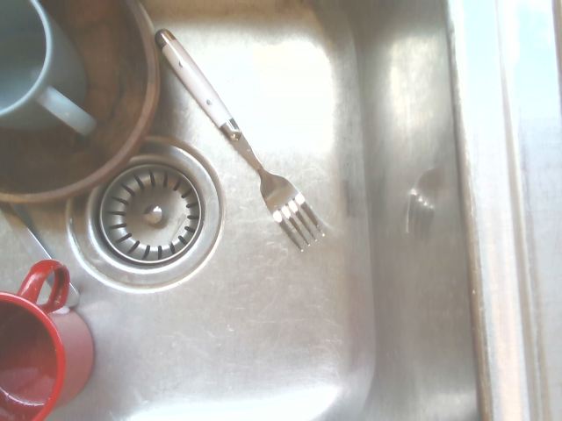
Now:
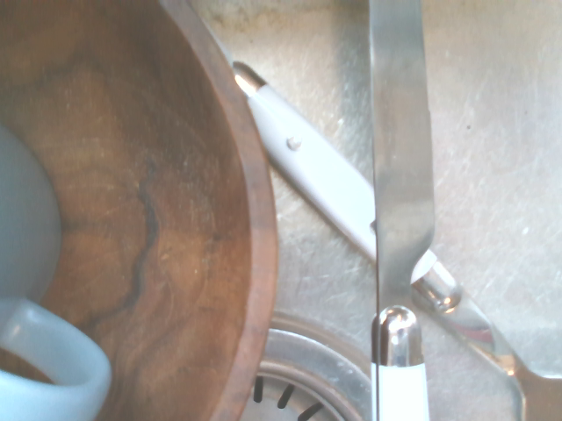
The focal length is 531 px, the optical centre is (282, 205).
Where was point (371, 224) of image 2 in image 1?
[209, 103]
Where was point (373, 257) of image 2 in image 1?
[210, 118]
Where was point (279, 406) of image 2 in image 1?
[163, 173]
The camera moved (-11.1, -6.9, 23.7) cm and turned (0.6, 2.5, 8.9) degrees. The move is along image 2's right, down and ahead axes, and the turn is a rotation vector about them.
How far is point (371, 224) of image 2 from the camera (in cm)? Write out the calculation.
In image 1: (209, 103)
Lens distortion: small
Corrected for the turn = (209, 103) rotated by (-0.6, -2.5, -8.9) degrees = (171, 122)
Shift in x = 171 - 371 = -200 px
Pixels from centre = 171 - 282 = -111 px
Depth = (focal length × move right - pixels from centre × move ahead) / shift = (531 × (-11.1) - (-111) × 23.7) / (-200) = (-5894.1 - (-2630.7)) / (-200) = -3263.4 / (-200) = 16.3 cm
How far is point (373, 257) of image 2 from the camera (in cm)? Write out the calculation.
In image 1: (210, 118)
Lens distortion: small
Corrected for the turn = (210, 118) rotated by (-0.6, -2.5, -8.9) degrees = (174, 137)
Shift in x = 174 - 373 = -199 px
Pixels from centre = 174 - 282 = -108 px
Depth = (focal length × move right - pixels from centre × move ahead) / shift = (531 × (-11.1) - (-108) × 23.7) / (-199) = (-5894.1 - (-2559.6)) / (-199) = -3334.5 / (-199) = 16.8 cm
